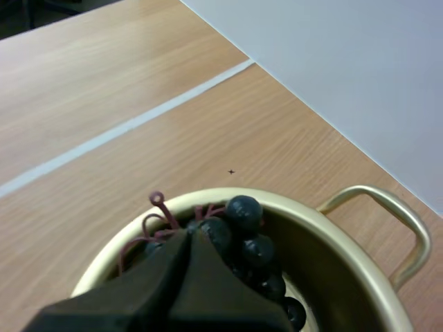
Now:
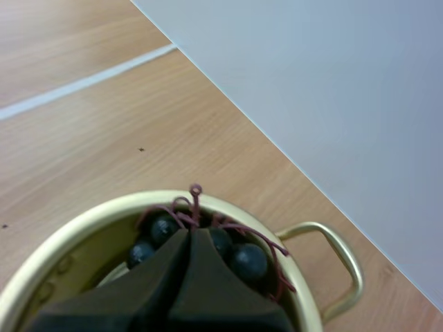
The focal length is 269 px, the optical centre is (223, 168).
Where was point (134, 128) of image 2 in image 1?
[222, 150]
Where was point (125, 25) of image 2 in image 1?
[201, 45]
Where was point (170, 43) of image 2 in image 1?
[248, 58]
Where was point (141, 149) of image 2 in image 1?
[231, 171]
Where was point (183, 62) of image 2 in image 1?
[263, 77]
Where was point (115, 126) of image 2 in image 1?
[203, 147]
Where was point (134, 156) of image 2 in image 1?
[225, 179]
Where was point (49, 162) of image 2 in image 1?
[143, 187]
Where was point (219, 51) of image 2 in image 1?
[306, 62]
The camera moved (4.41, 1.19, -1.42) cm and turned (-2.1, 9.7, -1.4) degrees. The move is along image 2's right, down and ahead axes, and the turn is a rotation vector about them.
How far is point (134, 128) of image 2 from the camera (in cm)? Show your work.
In image 1: (222, 150)
Lens distortion: small
Corrected for the turn = (222, 150) rotated by (2.1, -9.7, 1.4) degrees = (176, 139)
Shift in x = 176 − 134 = 42 px
Pixels from centre = 176 − 223 = -47 px
Depth = (focal length × move right − pixels from centre × move ahead) ÷ shift = (269 × 4.41 − (-47) × (-1.42)) ÷ 42 = (1186.29 − 66.74) ÷ 42 = 1119.55 ÷ 42 = 26.7 cm
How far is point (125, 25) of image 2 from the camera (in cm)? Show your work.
In image 1: (201, 45)
Lens distortion: small
Corrected for the turn = (201, 45) rotated by (2.1, -9.7, 1.4) degrees = (157, 28)
Shift in x = 157 − 125 = 32 px
Pixels from centre = 157 − 223 = -66 px
Depth = (focal length × move right − pixels from centre × move ahead) ÷ shift = (269 × 4.41 − (-66) × (-1.42)) ÷ 32 = (1186.29 − 93.72) ÷ 32 = 1092.57 ÷ 32 = 34.1 cm
